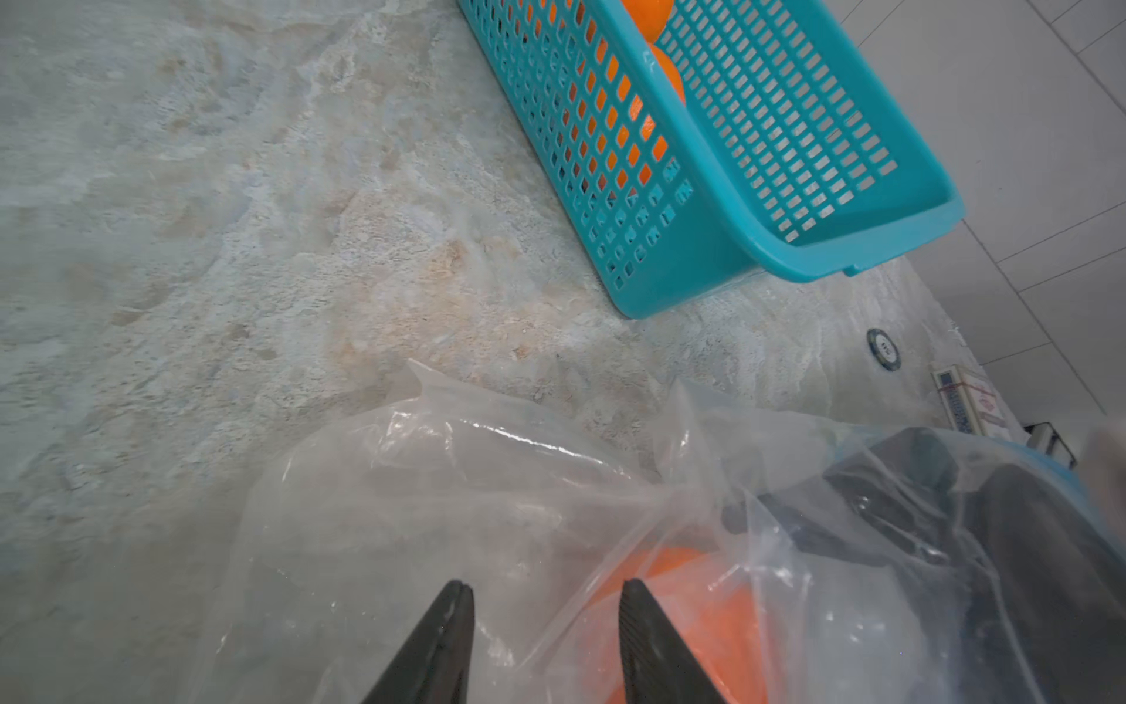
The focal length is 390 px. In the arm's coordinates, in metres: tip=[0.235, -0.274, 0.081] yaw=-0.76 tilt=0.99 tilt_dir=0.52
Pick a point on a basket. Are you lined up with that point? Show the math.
Basket: at (787, 177)
Going straight down, the gripper lands at: (472, 587)
Error right in the picture ≈ 0.229 m
Error up in the picture ≈ 0.277 m
Picture right, in the arm's axes = (cos(yaw), sin(yaw)) = (cos(-0.76), sin(-0.76)) = (0.725, -0.689)
Picture up, in the arm's axes = (-sin(yaw), cos(yaw)) = (0.689, 0.725)
Move = error right · picture right + error up · picture up = 0.229 · (0.725, -0.689) + 0.277 · (0.689, 0.725) = (0.357, 0.043) m
Target = tip + move = (0.235, -0.274) + (0.357, 0.043) = (0.592, -0.231) m
Distance to move = √(0.357² + 0.043²) = 0.360 m
Lined up (within 0.02 m)? 0.360 ≥ 0.02, so no
